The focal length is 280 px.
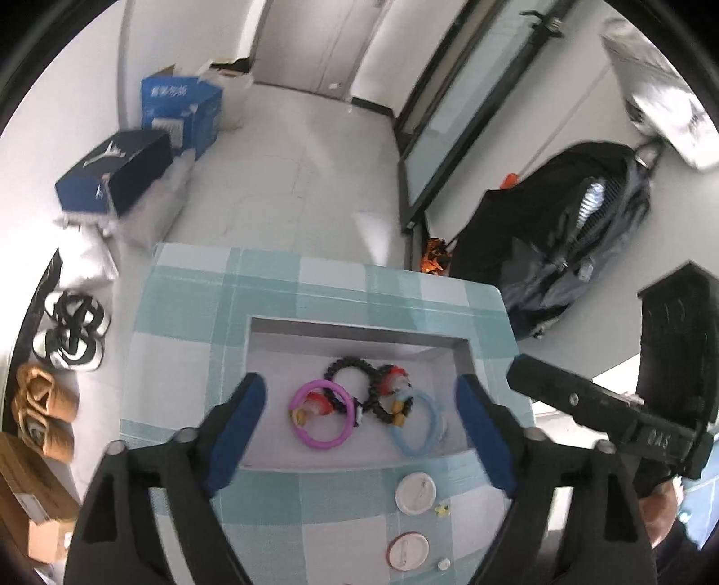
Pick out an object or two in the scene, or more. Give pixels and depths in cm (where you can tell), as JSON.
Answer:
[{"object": "shallow grey rectangular tray", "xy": [356, 335], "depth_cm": 20.6}, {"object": "teal-and-white checked table", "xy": [188, 323], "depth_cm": 20.4}, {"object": "light blue plastic ring bracelet", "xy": [417, 429]}, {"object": "red cartoon charm", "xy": [392, 376], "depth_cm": 23.1}, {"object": "pink plastic ring bracelet", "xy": [320, 420]}]

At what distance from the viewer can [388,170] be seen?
51.44 inches

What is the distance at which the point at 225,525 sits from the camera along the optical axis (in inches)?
5.50

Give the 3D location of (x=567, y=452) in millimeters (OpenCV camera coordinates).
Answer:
(61, 43, 56)

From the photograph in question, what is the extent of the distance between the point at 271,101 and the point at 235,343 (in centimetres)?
184.7

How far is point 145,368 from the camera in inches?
6.74

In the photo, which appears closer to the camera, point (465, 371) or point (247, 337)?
point (247, 337)

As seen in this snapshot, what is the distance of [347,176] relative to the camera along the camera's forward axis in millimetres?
1142

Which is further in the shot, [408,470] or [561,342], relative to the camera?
[561,342]

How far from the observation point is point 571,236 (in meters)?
0.26

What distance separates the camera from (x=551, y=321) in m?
0.40

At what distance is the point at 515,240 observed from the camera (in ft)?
1.24

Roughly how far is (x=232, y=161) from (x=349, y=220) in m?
0.57

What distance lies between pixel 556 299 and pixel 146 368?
1.826 ft

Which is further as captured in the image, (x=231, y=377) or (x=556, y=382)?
(x=231, y=377)

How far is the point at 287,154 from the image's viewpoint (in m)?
1.09

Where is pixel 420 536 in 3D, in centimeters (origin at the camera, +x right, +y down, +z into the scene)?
(5.5, 20.5, 18.0)

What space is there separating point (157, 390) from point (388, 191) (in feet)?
3.99
